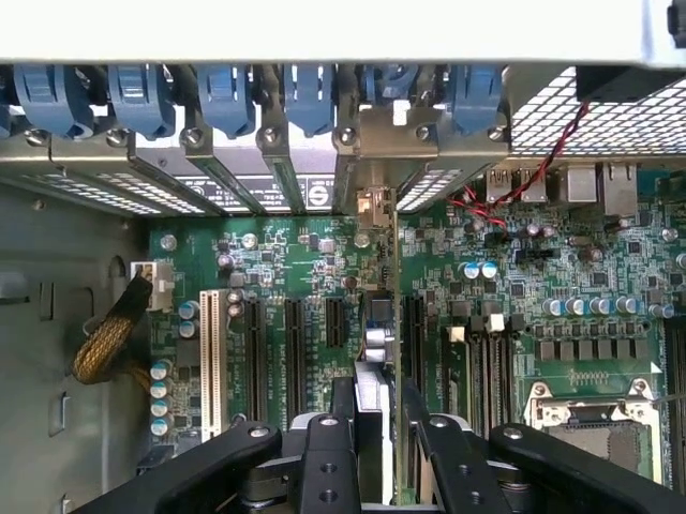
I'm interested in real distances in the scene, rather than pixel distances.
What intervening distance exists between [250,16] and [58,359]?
147 mm

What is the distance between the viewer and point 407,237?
22.4cm

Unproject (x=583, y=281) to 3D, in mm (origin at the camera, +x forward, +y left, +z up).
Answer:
(226, -130, -10)

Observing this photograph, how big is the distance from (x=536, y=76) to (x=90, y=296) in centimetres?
18.3

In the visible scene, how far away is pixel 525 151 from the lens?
18.3 centimetres

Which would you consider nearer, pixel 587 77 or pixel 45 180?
pixel 587 77

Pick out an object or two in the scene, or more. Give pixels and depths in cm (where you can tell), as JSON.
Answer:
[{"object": "gpu", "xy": [382, 322]}, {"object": "motherboard", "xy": [536, 277], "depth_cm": 22.5}]

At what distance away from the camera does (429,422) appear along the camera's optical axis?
105 millimetres

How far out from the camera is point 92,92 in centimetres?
10.5

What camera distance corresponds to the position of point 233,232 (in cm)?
22.0

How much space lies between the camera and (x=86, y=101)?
4.08 inches

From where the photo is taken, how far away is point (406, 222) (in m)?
0.224

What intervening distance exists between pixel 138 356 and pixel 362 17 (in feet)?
0.637

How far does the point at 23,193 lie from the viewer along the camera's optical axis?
0.137 metres

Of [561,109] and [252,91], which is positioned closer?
[252,91]

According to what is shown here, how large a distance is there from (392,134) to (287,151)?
29mm

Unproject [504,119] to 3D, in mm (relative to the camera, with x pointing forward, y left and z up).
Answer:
(114, -44, 39)

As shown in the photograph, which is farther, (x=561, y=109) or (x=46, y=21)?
(x=561, y=109)
